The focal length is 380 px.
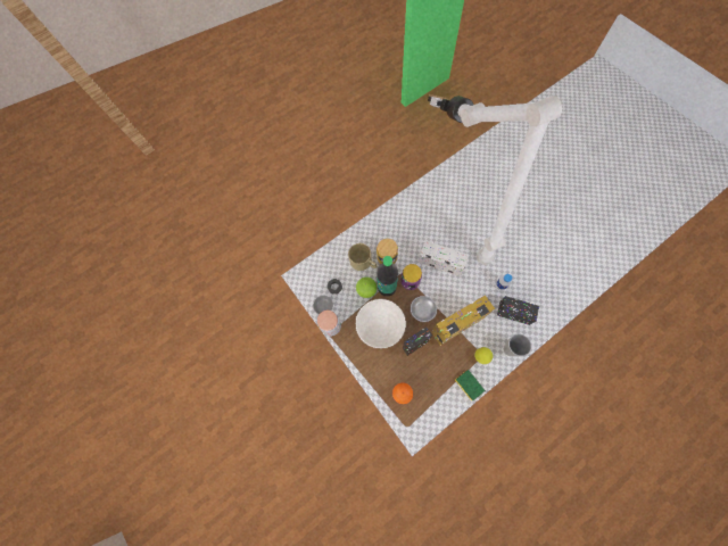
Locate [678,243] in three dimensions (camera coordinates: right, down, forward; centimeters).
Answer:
(183.4, -16.9, 220.2)

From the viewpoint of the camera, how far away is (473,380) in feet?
4.46

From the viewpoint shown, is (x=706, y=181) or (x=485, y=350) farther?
(x=706, y=181)

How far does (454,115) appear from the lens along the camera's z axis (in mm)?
1200

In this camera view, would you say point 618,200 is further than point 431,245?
Yes

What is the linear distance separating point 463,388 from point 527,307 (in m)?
0.38

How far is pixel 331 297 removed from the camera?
1.52 m

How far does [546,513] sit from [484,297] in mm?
1228

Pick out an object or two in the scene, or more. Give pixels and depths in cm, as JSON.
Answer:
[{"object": "box", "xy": [462, 320], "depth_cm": 130.9}, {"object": "bowl", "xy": [380, 323], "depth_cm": 147.1}, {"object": "jar", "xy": [329, 322], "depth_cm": 137.9}]

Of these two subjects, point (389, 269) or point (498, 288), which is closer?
point (389, 269)

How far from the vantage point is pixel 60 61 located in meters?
1.92

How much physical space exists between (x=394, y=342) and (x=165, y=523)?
1528 millimetres

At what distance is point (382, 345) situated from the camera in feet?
4.65

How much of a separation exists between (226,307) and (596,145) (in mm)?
2074

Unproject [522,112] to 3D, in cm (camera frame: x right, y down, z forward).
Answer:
(38.9, -39.5, 92.7)

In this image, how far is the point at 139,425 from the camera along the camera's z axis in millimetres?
2017

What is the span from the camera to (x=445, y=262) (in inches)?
57.61

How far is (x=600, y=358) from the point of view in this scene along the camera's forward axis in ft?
6.59
